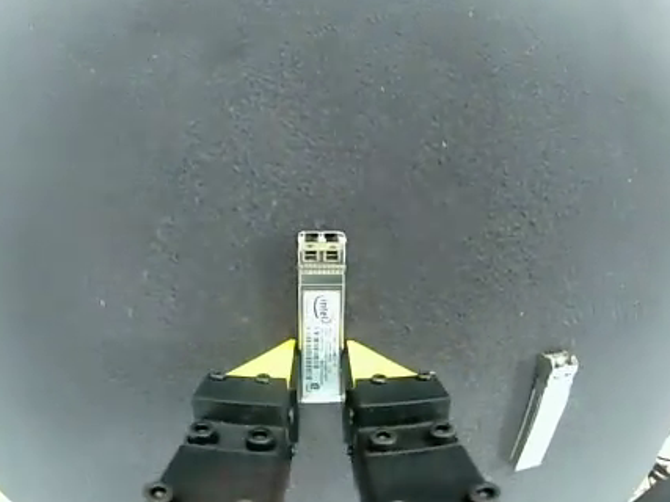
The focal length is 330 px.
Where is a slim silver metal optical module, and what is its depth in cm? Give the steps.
Pixel: (320, 247)
Edges: (298, 316), (342, 316)
Apparent size = 342 − 298 = 44 px
Actual size ≈ 1.4 cm
Distance from the camera = focal length × actual size / apparent size = 330 × 1.4 / 44 = 10.5 cm
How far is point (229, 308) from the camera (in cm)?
10.3
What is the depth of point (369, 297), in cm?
10.2
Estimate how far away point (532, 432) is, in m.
0.092
